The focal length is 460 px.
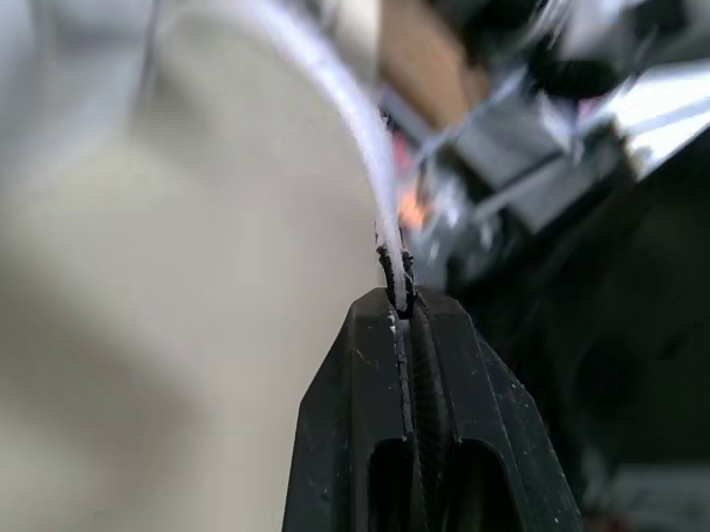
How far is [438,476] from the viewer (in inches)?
2.38

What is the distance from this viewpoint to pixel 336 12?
1.011 ft

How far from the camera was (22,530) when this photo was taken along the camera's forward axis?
0.090m

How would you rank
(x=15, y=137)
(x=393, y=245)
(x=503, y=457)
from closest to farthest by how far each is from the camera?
(x=503, y=457) < (x=393, y=245) < (x=15, y=137)

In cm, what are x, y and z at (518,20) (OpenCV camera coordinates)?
(10.3, -15.5, 28.8)

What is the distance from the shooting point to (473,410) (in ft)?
0.201

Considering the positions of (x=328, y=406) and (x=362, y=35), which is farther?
(x=362, y=35)

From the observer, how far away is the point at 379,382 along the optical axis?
0.214ft

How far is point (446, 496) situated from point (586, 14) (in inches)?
12.38

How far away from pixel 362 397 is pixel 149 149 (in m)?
0.132

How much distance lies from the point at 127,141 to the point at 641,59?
0.279 m

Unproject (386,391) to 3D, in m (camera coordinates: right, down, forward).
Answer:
(0.004, 0.018, 0.064)

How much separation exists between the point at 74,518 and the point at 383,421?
0.263 ft

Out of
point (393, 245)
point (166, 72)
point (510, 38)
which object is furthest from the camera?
point (510, 38)

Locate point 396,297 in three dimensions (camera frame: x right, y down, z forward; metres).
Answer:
(0.008, 0.006, 0.084)

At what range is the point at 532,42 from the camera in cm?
29.2

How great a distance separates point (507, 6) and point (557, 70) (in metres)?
0.050

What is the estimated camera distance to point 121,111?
0.151 m

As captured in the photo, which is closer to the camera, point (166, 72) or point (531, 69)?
point (166, 72)

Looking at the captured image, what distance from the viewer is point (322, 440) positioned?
6.1 cm

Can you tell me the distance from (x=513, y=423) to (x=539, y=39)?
298 millimetres

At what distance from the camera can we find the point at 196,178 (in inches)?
6.63
